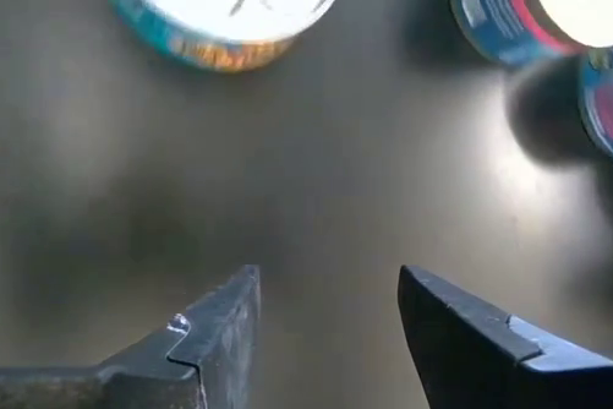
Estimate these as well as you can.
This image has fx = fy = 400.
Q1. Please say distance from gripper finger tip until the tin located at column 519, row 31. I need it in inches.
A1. roughly 5.6 inches

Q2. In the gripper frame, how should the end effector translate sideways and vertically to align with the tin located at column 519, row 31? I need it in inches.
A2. It's 3.2 inches right and 2.9 inches up in the gripper's frame.

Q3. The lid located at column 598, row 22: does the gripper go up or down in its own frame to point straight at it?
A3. It's up in the gripper's frame.

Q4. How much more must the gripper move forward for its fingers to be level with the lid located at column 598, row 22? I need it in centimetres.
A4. Still 9.1 centimetres.

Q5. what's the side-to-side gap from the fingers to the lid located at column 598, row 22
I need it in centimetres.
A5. Looks like 11.5 centimetres right.

